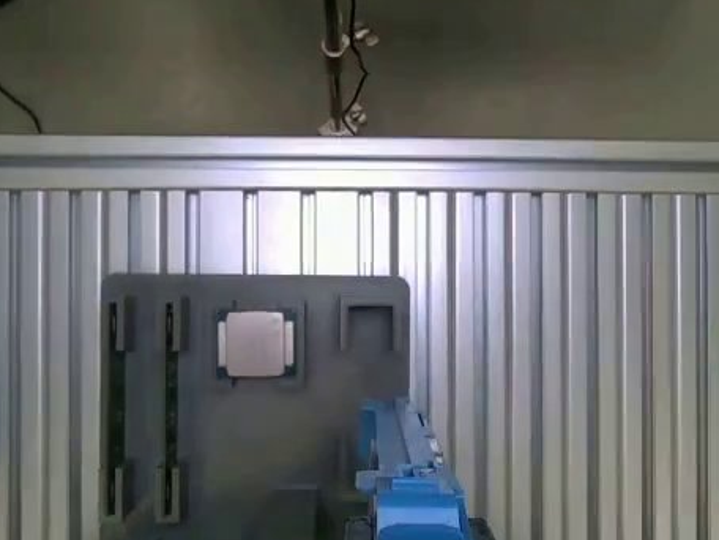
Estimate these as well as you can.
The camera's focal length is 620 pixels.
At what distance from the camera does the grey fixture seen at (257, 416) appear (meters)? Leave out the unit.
0.41

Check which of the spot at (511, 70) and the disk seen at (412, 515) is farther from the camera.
spot at (511, 70)

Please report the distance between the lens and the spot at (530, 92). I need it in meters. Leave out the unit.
1.32

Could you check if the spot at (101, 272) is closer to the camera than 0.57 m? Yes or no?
yes

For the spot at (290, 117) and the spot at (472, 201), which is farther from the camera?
spot at (290, 117)

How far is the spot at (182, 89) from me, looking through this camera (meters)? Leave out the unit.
1.29

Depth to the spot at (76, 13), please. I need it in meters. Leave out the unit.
1.29

